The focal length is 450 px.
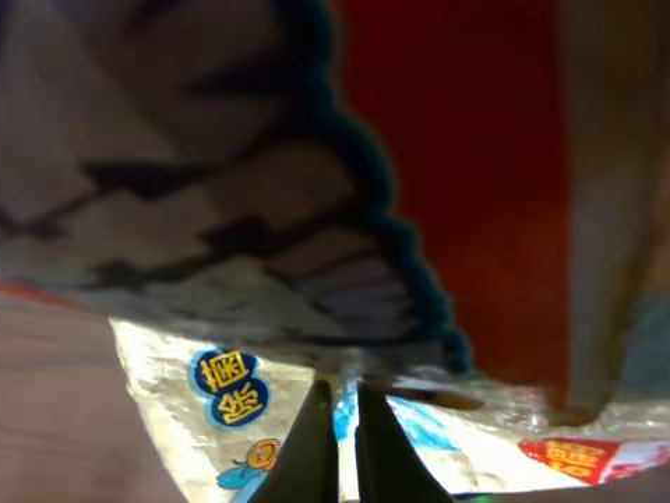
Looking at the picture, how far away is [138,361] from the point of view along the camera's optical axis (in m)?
0.112

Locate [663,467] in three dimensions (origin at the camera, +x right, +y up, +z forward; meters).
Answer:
(0.114, -0.074, 0.156)

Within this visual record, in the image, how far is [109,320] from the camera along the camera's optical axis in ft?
0.355

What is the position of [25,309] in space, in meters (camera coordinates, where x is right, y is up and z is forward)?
(-0.074, -0.014, 0.107)

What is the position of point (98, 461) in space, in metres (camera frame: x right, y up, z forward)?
(-0.093, -0.082, 0.176)

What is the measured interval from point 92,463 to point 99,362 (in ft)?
0.268

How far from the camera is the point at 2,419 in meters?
0.153

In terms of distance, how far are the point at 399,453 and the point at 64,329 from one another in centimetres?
9.1

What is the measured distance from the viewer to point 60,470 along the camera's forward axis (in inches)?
7.30

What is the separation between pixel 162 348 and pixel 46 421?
3.03 inches

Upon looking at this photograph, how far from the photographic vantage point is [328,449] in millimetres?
68

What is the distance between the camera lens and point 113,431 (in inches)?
6.09

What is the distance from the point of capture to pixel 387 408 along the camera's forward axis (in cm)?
7.7

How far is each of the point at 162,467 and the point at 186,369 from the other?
0.294ft

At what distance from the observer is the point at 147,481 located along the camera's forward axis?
0.623ft

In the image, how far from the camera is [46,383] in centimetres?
13.3

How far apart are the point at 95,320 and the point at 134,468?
10.2 centimetres
